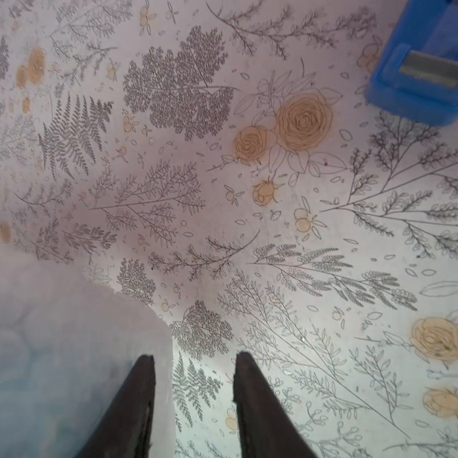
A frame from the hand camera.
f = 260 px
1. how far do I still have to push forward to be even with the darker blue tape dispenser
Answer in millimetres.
~74 mm
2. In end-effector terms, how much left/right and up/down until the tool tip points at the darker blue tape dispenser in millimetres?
Right by 118 mm; up by 95 mm
